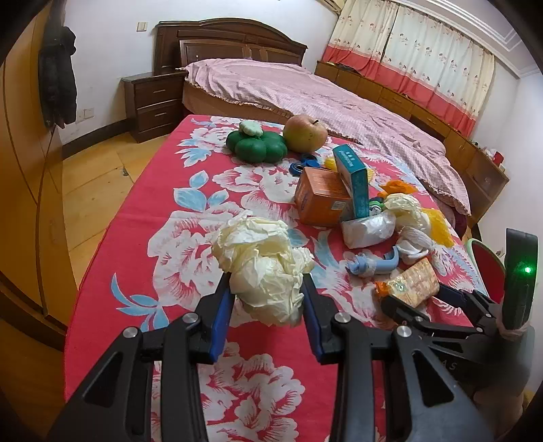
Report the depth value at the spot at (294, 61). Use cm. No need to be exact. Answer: 211 centimeters
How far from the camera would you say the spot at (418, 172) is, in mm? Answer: 656 millimeters
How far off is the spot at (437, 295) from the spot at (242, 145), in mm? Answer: 321 millimeters
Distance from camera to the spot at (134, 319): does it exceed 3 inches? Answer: yes
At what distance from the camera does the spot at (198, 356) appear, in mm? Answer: 63 millimeters
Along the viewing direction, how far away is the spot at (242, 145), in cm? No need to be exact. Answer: 28 centimeters
